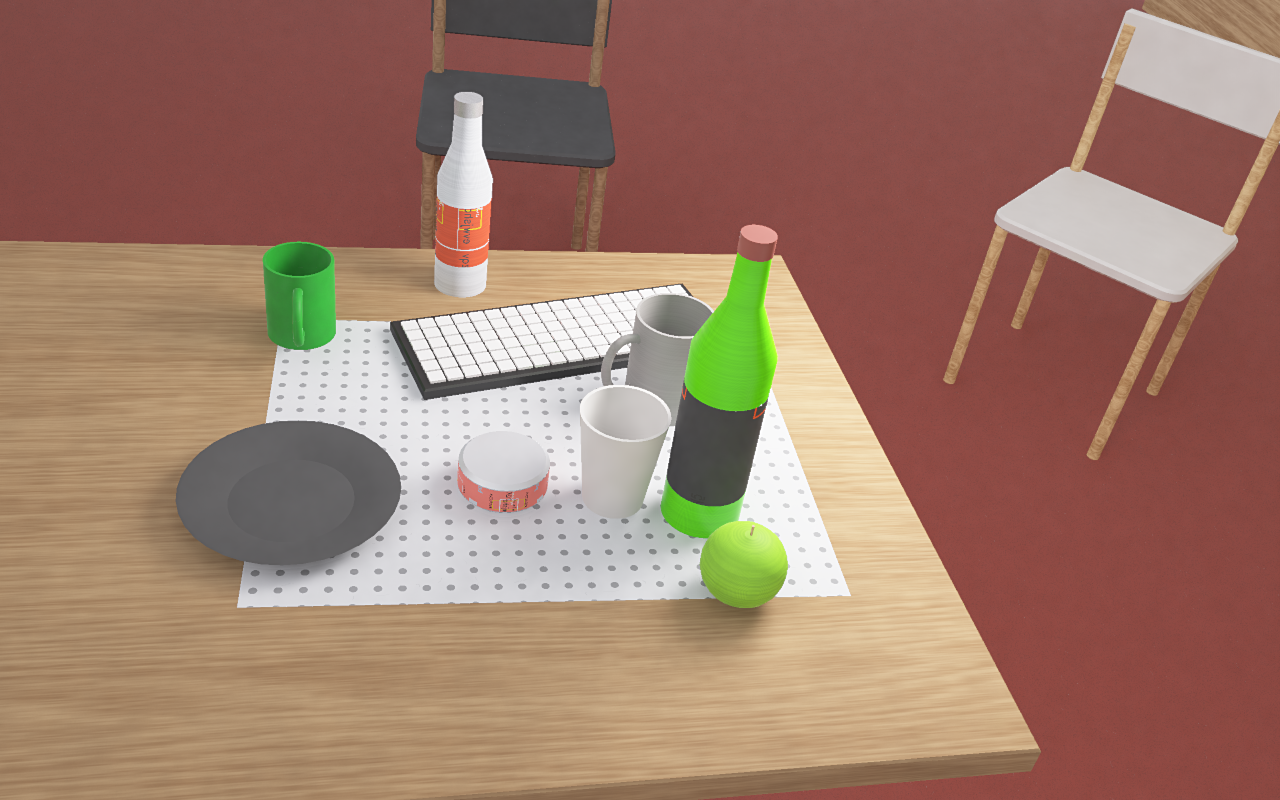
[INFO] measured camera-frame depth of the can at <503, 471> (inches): 43.4
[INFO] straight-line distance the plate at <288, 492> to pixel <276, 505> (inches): 0.8
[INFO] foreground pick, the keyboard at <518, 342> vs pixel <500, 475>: pixel <500, 475>
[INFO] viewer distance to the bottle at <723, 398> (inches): 40.1
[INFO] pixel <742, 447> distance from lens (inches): 41.6
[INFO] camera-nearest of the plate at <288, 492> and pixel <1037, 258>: plate at <288, 492>
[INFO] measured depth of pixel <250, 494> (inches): 42.5
